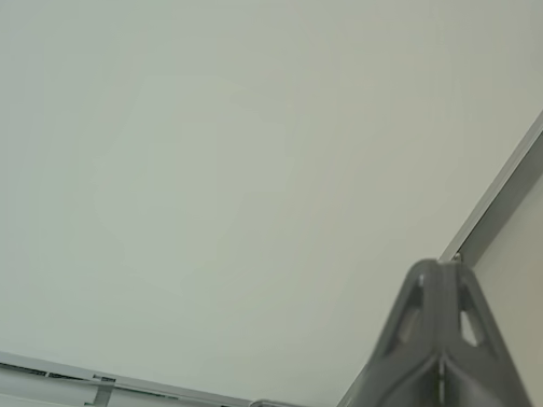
From this vantage point, how far off is the point at x=15, y=128? [centimeters] -> 74.2
If you measured from the camera, would the point at x=383, y=300 or the point at x=311, y=37 be closer? -> point at x=311, y=37
How far is the point at x=383, y=300 located from the point at x=150, y=28? [centimeters] -> 52.2
Camera-to-point at x=191, y=33 range? [centimeters] -> 67.5
What's the camera depth reading for the point at x=150, y=28? [centimeters] -> 67.4
How much distance separates the camera from the point at x=322, y=86? [centimeters] -> 69.5
